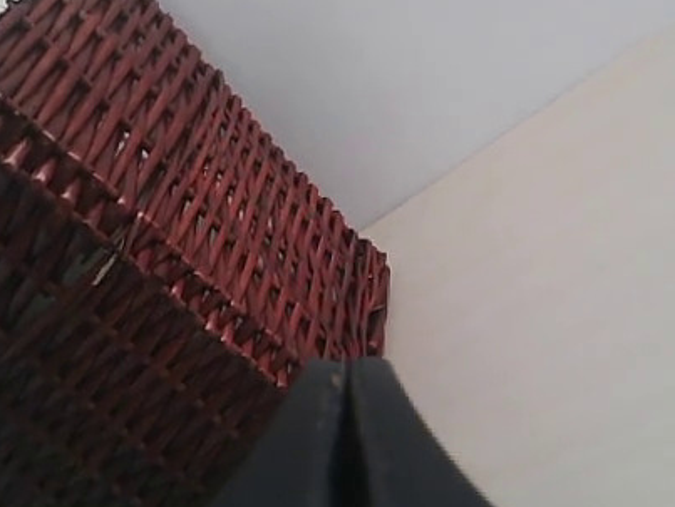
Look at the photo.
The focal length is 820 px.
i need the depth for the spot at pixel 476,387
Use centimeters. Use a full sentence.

From where the picture was taken, the spot at pixel 476,387 is about 48.0cm away.

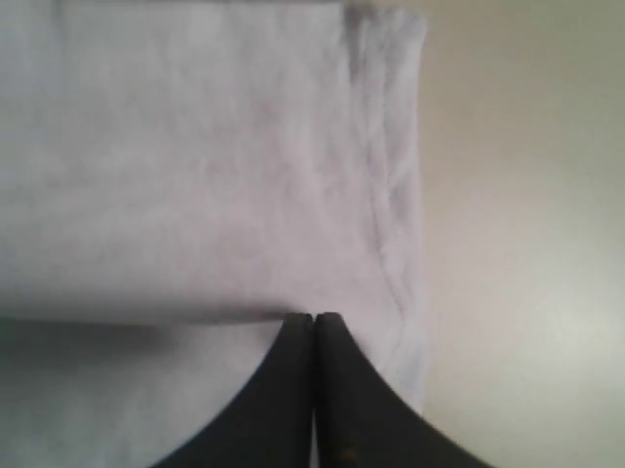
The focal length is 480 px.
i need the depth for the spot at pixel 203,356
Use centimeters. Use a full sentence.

From where the picture was taken, the spot at pixel 203,356 is about 14.1cm away.

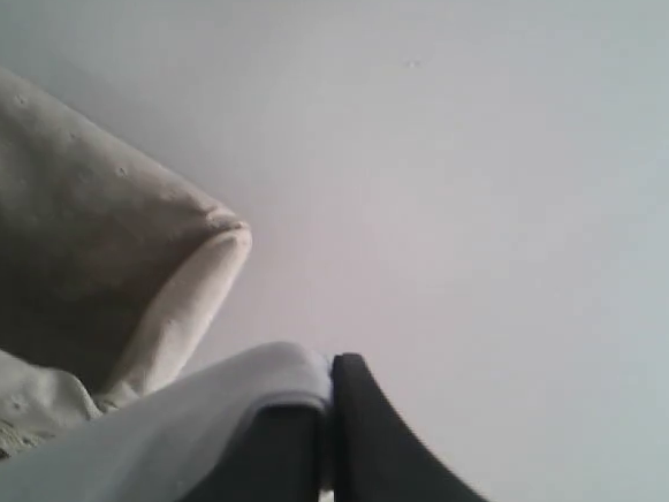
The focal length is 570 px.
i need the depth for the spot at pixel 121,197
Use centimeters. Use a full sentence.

From where the picture was taken, the spot at pixel 121,197 is about 45.7cm away.

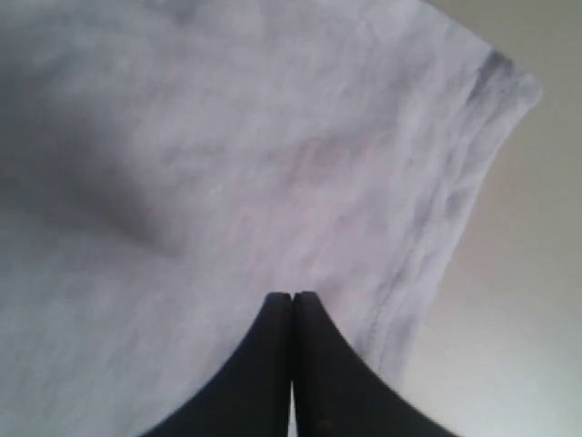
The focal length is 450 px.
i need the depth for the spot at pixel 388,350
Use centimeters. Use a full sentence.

From where the picture was taken, the spot at pixel 388,350 is about 17.6cm away.

